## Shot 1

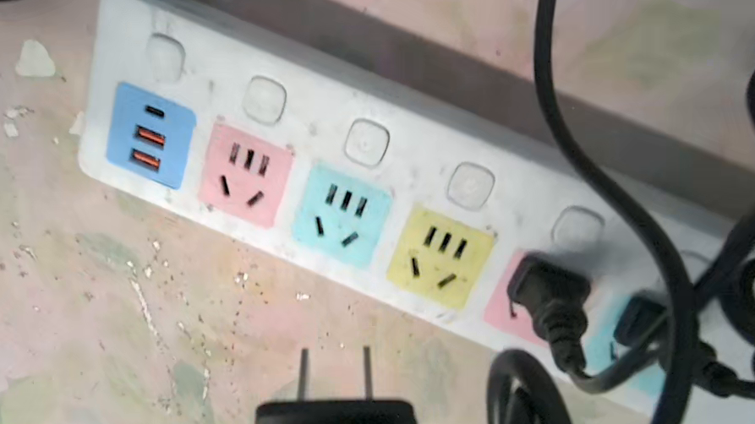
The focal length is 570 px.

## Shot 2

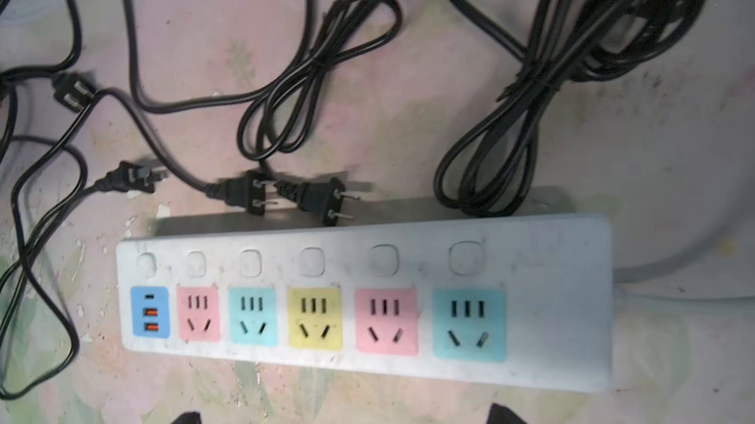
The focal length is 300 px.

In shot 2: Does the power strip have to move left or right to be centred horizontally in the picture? Left
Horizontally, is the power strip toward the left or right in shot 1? Left
